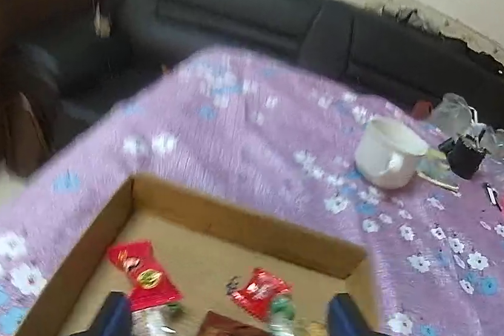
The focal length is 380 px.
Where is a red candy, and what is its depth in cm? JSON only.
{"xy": [255, 298], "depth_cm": 25.1}
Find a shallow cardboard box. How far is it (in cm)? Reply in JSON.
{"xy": [205, 240], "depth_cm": 30.0}
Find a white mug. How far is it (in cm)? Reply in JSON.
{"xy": [390, 153], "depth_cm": 39.3}
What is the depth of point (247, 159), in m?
0.403
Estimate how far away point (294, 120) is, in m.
0.514
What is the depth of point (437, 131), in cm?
63.1
